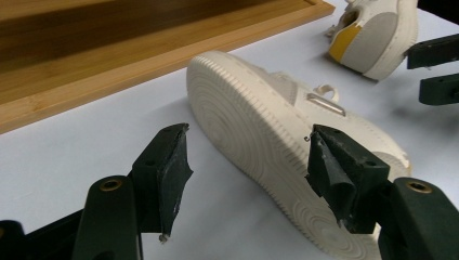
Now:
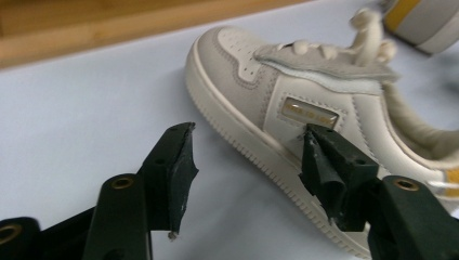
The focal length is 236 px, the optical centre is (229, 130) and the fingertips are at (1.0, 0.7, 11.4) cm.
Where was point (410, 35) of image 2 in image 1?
[354, 65]
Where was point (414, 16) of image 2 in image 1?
[352, 51]
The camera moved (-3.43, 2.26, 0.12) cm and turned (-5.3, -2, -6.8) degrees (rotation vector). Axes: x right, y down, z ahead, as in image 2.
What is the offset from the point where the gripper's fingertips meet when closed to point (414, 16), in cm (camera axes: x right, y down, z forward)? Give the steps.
Match in image 1: (352, 51)
Lens distortion: small
Corrected for the turn = (352, 51) rotated by (5.3, 2, 6.8) degrees = (377, 41)
Shift in x = 377 - 414 = -37 px
Pixels from centre = 377 - 229 = 148 px
Depth = (focal length * move right - pixels from centre * move ahead) / shift = (236 * (-3.43) - 148 * 0.12) / (-37) = (-809.48 - 17.76) / (-37) = -827.24 / (-37) = 22.4 cm
Right of the camera ≈ 17.7 cm
Down from the camera ≈ -10.9 cm
Offset = (right, down, depth) - fingertips = (17.7, -10.9, 22.4) - (1.0, 0.7, 11.4) = (16.7, -11.6, 11.0) cm
Between the fingers? no
